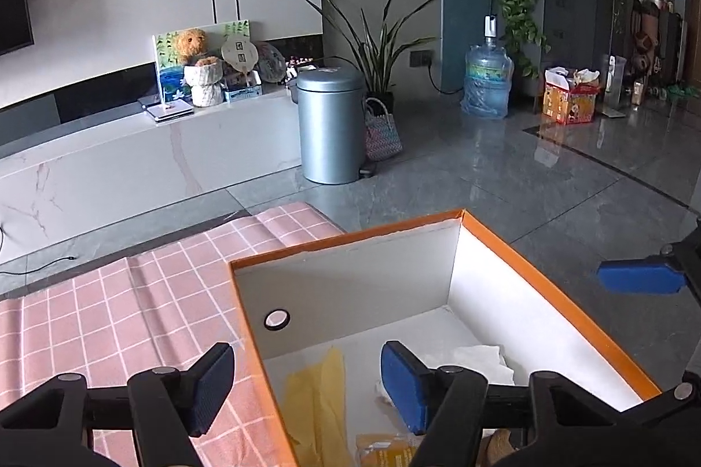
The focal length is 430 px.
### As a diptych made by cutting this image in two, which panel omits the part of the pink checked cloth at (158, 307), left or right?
right

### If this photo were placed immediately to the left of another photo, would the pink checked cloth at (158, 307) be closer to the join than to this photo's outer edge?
no

